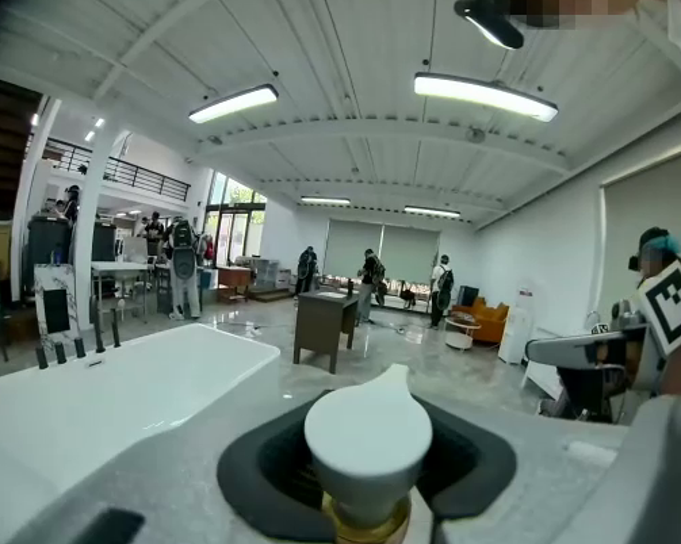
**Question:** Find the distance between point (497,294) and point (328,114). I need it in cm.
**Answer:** About 449.4cm

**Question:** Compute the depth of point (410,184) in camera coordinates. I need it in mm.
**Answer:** About 3824mm

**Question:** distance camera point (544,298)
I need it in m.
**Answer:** About 2.072m

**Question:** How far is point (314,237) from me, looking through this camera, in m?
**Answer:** About 5.749m

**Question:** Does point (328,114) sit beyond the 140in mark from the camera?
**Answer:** Nope

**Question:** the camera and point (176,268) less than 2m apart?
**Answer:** Nope

